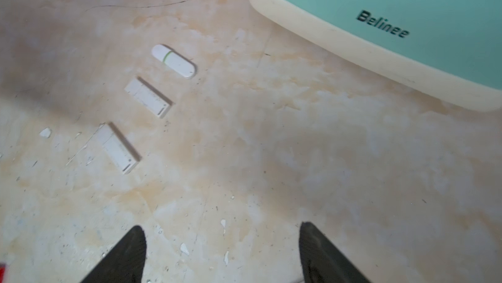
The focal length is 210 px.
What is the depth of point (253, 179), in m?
0.215
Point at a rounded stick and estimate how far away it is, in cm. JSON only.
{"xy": [174, 60], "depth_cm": 25.1}
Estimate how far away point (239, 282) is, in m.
0.192
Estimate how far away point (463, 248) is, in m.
0.190
